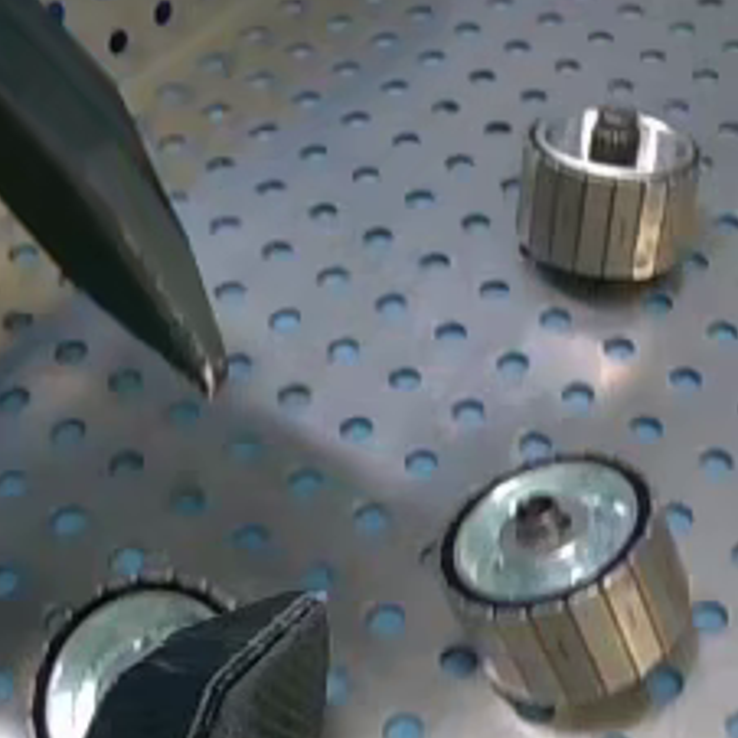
From this photo, how wide is the small shiny ribbed metal roller located at <560, 563>? In centimeters, please.
Answer:
Around 3.3 centimeters.
From this vantage point, how far off is the small shiny ribbed metal roller located at <560, 563>? In centimeters, please.
Answer:
Around 19.0 centimeters.
